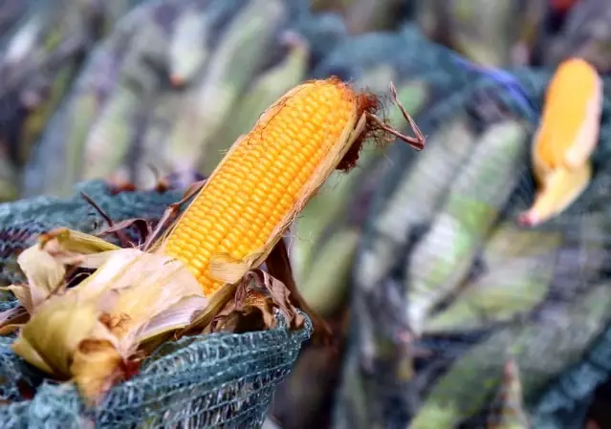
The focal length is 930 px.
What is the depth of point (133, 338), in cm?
46.7
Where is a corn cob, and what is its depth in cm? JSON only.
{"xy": [270, 177], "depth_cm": 55.3}
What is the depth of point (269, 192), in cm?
55.1
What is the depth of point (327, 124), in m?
0.566
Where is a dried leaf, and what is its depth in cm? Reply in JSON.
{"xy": [289, 283], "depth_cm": 56.9}
